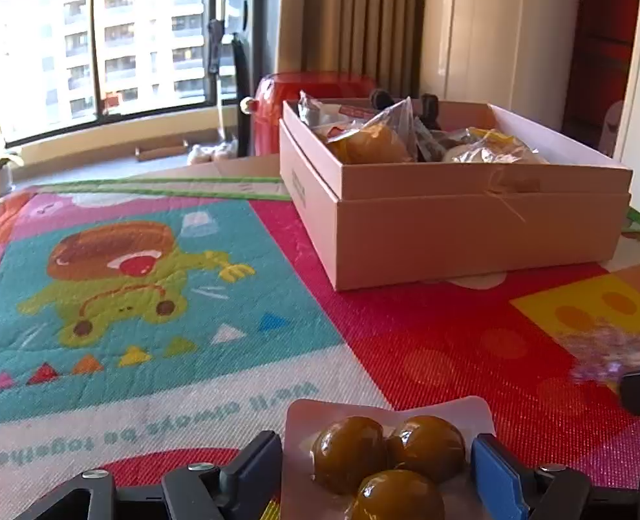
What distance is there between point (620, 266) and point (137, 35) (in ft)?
9.294

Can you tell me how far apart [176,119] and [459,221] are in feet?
8.544

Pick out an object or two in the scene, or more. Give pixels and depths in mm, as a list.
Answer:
- mat (114, 290): 258 mm
- open cardboard box (470, 225): 250 mm
- blurred snowflake (612, 348): 208 mm

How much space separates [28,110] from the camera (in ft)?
7.869

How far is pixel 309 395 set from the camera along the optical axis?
18.7 centimetres

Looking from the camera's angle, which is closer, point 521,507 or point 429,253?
point 521,507

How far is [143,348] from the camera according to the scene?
21.3 cm

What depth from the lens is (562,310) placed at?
23.9cm

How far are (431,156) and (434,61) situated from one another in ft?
2.587

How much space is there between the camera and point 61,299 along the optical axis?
0.250 m

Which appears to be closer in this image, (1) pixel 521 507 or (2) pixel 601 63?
(1) pixel 521 507

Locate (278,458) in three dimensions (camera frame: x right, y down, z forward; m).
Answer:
(-0.012, 0.054, 0.127)

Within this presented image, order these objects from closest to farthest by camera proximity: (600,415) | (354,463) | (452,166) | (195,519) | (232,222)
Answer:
(195,519)
(354,463)
(600,415)
(452,166)
(232,222)

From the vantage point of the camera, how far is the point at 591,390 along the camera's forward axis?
183 millimetres

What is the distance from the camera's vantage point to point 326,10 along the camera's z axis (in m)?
1.006

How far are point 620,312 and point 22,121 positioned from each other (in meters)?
3.045

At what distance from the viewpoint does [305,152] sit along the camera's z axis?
0.991 ft

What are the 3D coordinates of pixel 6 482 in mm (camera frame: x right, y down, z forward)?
(-121, 77, 140)
